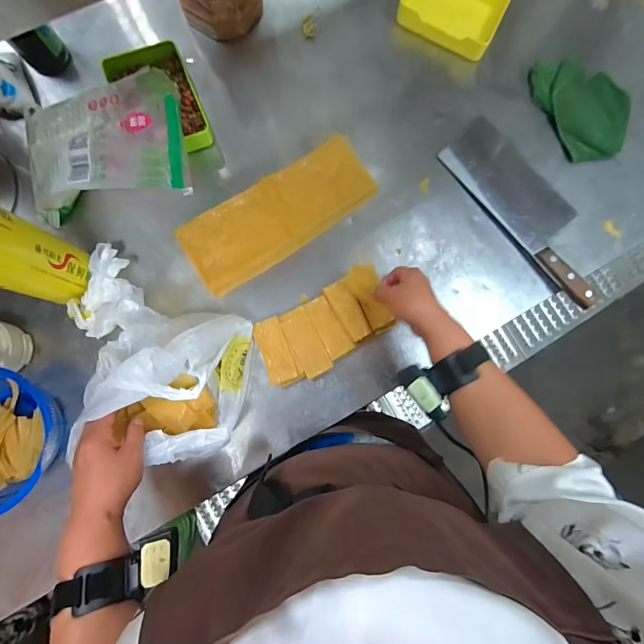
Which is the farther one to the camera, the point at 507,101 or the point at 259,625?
the point at 507,101

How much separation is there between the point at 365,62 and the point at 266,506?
2.209 ft

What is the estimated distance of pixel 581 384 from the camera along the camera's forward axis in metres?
1.322

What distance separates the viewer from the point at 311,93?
1.840 feet

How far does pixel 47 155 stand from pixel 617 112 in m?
0.915

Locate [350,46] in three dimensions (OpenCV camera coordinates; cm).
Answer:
(5.1, -47.1, 57.5)

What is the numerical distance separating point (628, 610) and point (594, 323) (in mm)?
1425

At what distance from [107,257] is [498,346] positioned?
1.358m

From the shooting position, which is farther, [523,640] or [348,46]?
[348,46]

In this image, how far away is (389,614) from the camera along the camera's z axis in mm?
159

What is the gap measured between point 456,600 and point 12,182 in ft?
2.403

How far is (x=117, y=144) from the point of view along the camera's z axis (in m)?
0.459

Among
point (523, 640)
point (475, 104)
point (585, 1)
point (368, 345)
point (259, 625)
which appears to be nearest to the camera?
point (523, 640)

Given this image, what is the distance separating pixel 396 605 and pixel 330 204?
48.9 centimetres

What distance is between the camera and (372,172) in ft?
1.800

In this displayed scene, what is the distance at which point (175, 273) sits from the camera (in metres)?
0.523

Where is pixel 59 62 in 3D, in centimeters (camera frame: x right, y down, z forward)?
(-42.6, -42.3, 56.9)

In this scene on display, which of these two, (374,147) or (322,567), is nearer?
(322,567)

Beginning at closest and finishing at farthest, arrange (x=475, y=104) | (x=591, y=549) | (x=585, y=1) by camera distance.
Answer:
(x=591, y=549)
(x=475, y=104)
(x=585, y=1)

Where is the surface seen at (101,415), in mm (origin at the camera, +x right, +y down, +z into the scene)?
(-260, 111, 406)

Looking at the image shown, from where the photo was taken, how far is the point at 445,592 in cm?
15.8

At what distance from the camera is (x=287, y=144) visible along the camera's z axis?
0.551 metres

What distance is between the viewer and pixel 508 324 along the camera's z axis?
1384 millimetres
